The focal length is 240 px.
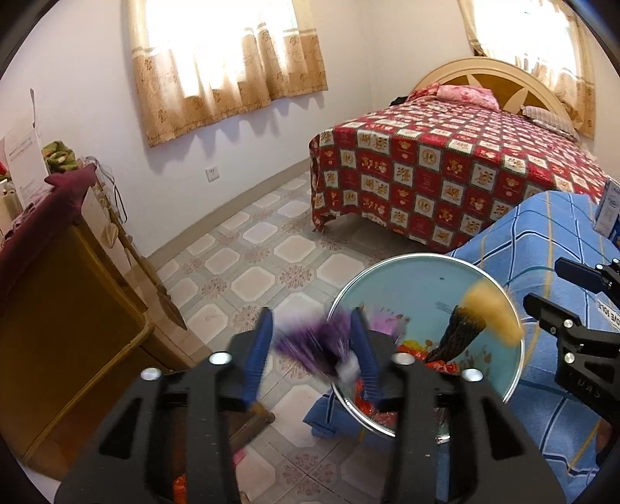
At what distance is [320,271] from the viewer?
1.102 metres

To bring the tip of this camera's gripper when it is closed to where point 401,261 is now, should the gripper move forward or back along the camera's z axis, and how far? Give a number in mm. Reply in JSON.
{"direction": "forward", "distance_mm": 146}

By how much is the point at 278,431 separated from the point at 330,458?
0.188m

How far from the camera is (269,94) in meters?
1.366

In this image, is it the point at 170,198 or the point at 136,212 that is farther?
the point at 170,198

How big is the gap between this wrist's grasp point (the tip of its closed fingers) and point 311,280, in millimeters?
947

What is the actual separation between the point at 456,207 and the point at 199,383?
0.868 meters

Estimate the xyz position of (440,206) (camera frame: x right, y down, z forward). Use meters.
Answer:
(0.465, -0.175, 0.752)

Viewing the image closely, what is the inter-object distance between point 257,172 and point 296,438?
1.654 m

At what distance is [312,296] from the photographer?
1006mm

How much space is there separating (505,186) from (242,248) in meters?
1.281

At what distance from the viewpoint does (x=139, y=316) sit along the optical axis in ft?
0.803

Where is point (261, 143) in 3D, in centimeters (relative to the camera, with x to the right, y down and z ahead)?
(-35.9, -81.7, 159.5)

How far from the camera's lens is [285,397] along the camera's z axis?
692mm

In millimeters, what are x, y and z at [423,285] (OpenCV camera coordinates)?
(153, 42, 298)

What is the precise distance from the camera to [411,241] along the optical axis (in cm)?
113.9

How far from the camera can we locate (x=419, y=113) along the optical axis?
1.019 metres

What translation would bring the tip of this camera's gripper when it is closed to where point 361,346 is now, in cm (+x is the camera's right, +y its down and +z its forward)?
(2.1, 0.2, -4.1)

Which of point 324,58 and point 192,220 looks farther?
point 324,58

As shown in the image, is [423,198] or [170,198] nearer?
[423,198]

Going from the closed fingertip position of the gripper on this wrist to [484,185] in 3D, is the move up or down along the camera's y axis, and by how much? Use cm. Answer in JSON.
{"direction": "up", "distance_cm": 25.4}

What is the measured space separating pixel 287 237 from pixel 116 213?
3.176ft

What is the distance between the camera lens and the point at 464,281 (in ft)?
0.844

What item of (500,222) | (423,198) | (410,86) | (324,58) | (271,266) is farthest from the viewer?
(410,86)

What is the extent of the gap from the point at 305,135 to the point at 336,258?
1281 millimetres

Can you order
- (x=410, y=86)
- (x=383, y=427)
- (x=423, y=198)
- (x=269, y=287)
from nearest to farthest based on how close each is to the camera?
(x=383, y=427)
(x=423, y=198)
(x=269, y=287)
(x=410, y=86)

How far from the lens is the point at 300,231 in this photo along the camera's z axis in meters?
1.360
